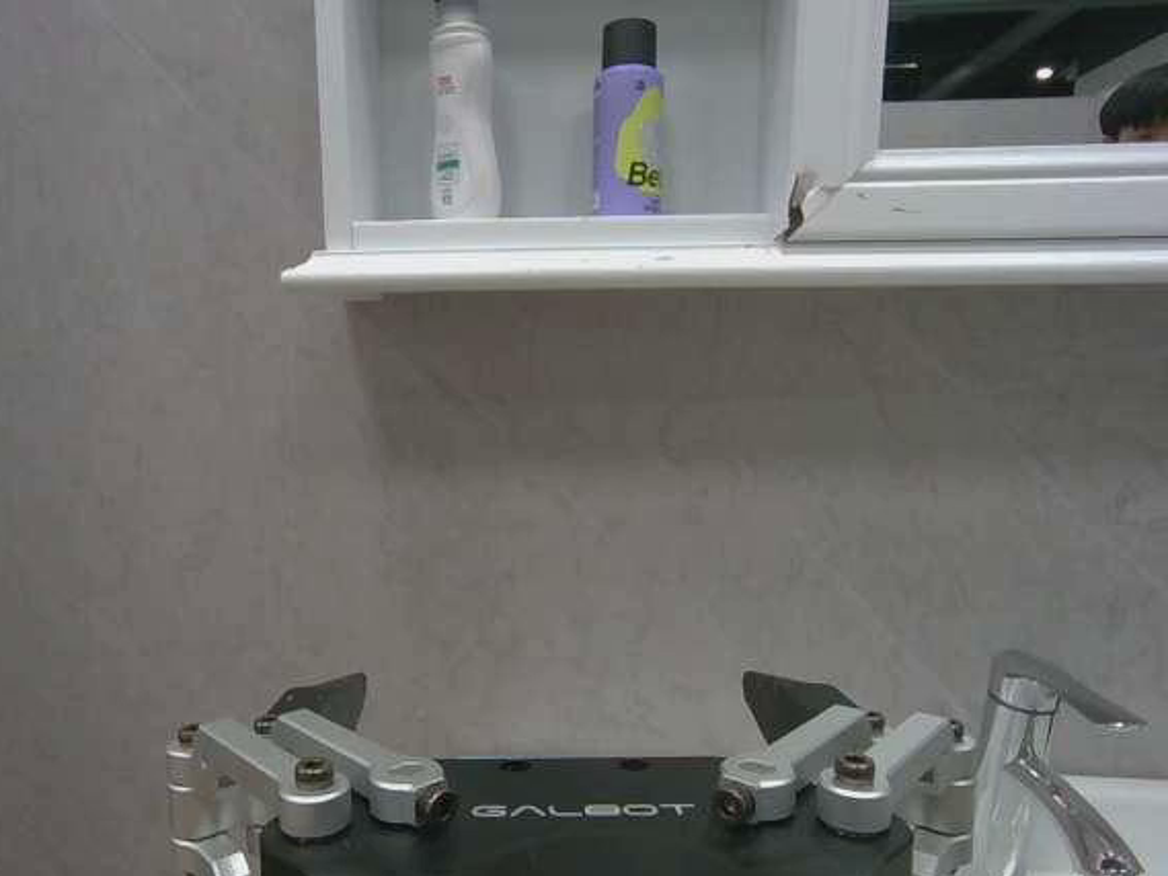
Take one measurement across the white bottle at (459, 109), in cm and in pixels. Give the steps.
True span ≈ 3.8 cm
Edges: (432, 109), (491, 109)
Span in the image = 491 - 432 = 59 px
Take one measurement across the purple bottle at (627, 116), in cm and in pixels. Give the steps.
True span ≈ 4.2 cm
Edges: (594, 116), (662, 116)
Span in the image = 662 - 594 = 68 px
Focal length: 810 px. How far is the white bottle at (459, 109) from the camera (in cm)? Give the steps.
Distance = focal length * true span / span in the image = 810 * 3.8 / 59 = 52.2 cm
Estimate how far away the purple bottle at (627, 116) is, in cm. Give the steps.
Distance = focal length * true span / span in the image = 810 * 4.2 / 68 = 50.0 cm
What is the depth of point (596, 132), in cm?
51.9
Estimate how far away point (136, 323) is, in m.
0.629
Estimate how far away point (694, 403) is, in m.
0.599
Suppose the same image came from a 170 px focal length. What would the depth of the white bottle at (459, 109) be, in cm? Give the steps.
Distance = focal length * true span / span in the image = 170 * 3.8 / 59 = 10.9 cm
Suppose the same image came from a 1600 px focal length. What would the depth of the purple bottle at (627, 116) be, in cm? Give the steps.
Distance = focal length * true span / span in the image = 1600 * 4.2 / 68 = 98.8 cm
